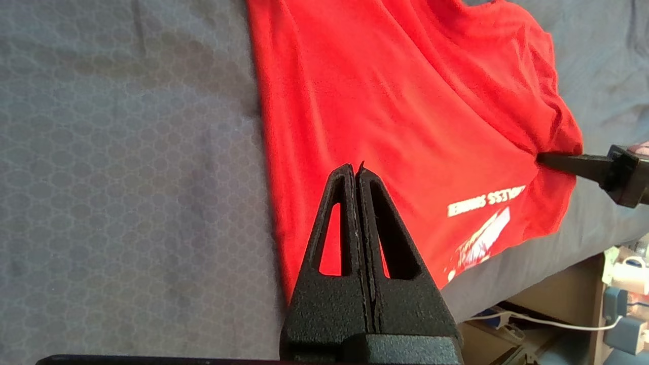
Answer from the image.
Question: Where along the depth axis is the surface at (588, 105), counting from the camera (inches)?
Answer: 21.6

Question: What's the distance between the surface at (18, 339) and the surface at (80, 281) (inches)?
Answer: 1.2

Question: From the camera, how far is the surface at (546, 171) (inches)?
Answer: 15.3

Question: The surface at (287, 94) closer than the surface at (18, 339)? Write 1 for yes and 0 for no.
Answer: 0

